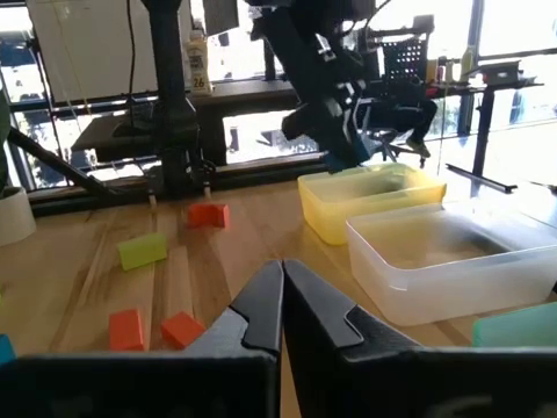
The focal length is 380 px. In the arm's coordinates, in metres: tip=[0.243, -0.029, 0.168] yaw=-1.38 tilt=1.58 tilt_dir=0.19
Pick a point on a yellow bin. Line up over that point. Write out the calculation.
Yellow bin: pixel (370, 200)
Going straight down, the gripper lands: below the picture
Error right in the picture ~ 0.145 m
Error up in the picture ~ 0.373 m
Picture right, in the arm's axes = (cos(yaw), sin(yaw)) = (cos(-1.38), sin(-1.38)) = (0.190, -0.982)
Picture up, in the arm's axes = (-sin(yaw), cos(yaw)) = (0.982, 0.190)
Move = error right * picture right + error up * picture up = 0.145 * (0.190, -0.982) + 0.373 * (0.982, 0.190) = (0.394, -0.072) m
Goal = tip + move = (0.243, -0.029) + (0.394, -0.072) = (0.637, -0.101) m
Distance to move = sqrt(0.394**2 + (-0.072)**2) = 0.401 m
Lined up before moving (within 0.02 m)? 0.401 >= 0.02, so no
